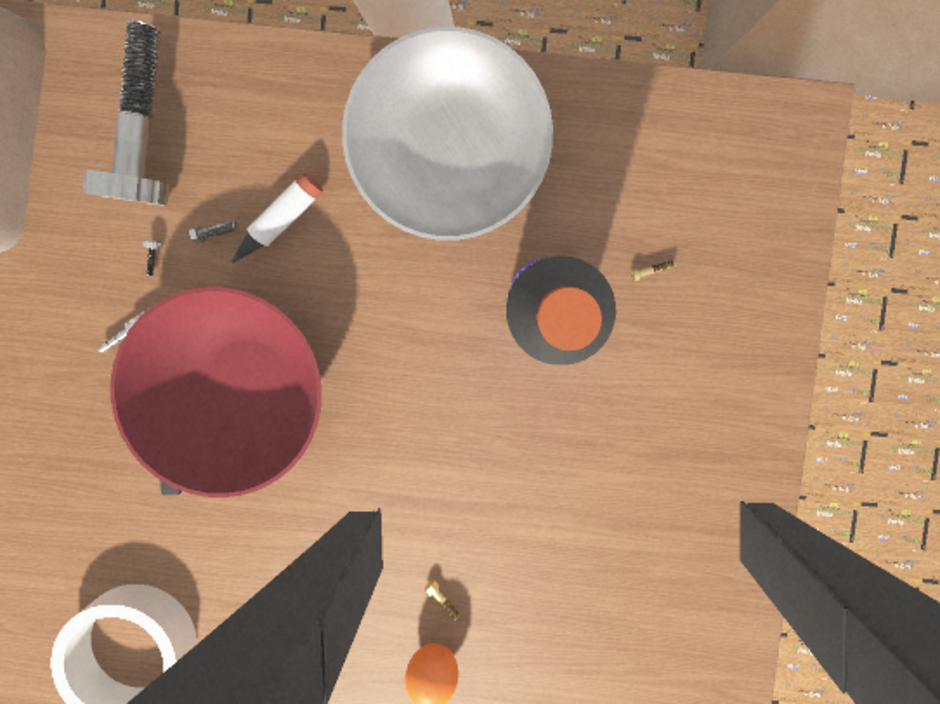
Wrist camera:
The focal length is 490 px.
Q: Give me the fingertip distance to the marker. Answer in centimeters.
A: ~32.7 centimetres
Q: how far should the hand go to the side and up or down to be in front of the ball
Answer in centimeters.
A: Left 6.6 centimetres, then down 24.0 centimetres
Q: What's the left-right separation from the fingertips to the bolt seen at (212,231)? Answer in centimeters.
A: Left 23.2 centimetres
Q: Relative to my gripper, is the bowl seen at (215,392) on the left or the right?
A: Left
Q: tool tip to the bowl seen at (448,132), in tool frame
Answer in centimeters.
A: Left 5.6 centimetres, then up 15.5 centimetres, then forward 27.2 centimetres
